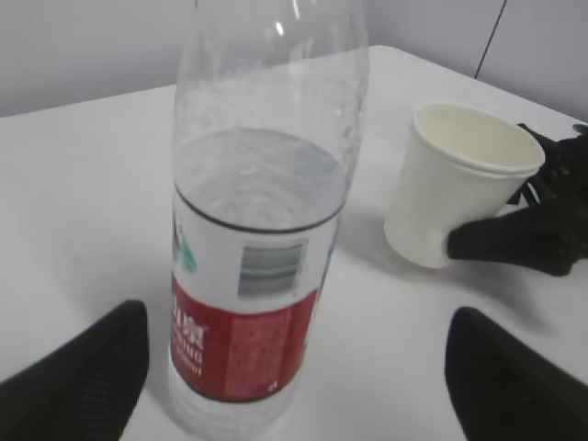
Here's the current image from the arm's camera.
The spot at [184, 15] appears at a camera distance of 561 millimetres.
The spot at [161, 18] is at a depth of 540 millimetres.
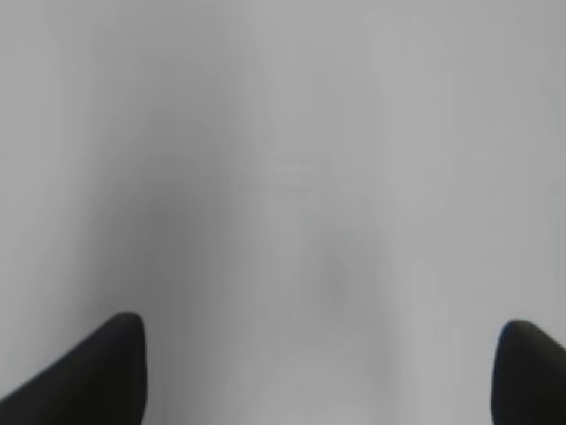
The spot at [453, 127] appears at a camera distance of 321 millimetres.
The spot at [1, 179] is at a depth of 329 millimetres.
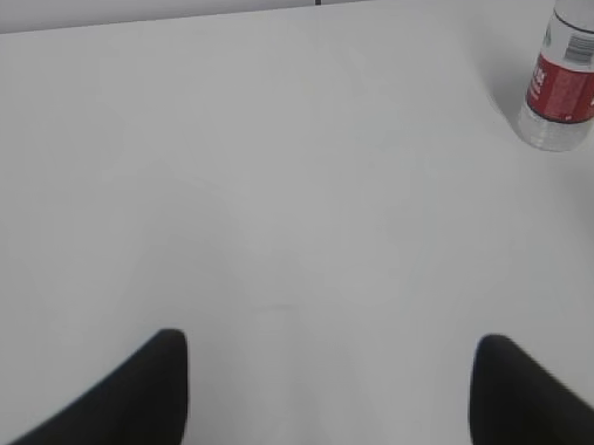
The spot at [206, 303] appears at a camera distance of 379 millimetres.
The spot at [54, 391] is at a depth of 349 millimetres.
